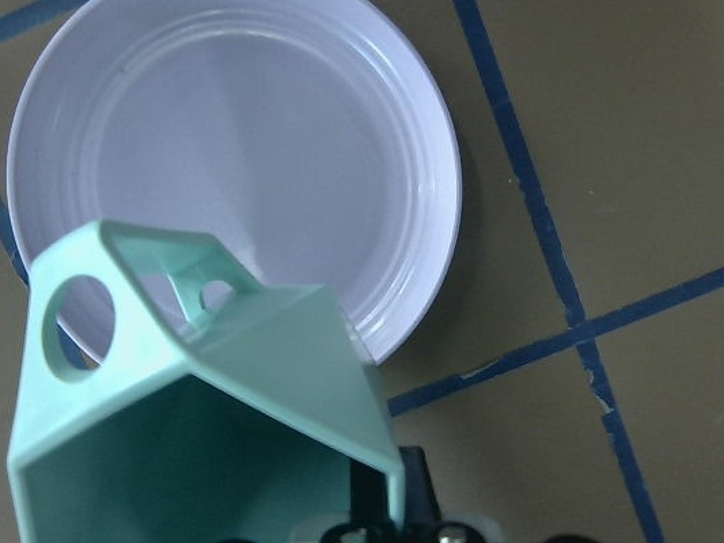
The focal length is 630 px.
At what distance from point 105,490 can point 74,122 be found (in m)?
0.184

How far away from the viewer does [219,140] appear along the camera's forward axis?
11.52 inches

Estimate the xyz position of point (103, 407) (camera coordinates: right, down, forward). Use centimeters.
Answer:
(-5.4, 2.9, 13.1)

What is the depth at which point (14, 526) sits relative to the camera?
13.13 inches

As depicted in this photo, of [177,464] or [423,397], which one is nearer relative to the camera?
[177,464]

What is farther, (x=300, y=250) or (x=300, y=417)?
(x=300, y=250)

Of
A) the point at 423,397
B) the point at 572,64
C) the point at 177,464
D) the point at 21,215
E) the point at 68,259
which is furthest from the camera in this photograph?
the point at 423,397

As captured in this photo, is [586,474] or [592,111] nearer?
[592,111]

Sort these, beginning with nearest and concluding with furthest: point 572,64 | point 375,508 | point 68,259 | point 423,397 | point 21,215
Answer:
point 375,508 → point 68,259 → point 21,215 → point 572,64 → point 423,397

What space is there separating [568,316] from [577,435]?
2.58 inches

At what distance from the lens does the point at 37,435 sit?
13.3cm

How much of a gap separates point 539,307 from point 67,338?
0.238m

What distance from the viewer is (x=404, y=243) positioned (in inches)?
11.87

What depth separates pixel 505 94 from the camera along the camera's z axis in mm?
298

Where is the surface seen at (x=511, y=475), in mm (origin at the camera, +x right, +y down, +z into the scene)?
(79, 109, 341)

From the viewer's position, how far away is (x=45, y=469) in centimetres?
13.9

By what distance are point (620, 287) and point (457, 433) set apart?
11.2 centimetres

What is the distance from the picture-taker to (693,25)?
29.6cm

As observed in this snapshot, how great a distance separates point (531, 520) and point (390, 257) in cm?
16.8

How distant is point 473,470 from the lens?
1.113ft

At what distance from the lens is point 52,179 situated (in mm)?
279

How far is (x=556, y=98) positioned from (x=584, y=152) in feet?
0.097

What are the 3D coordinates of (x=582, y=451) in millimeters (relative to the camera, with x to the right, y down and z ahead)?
(116, 95, 340)
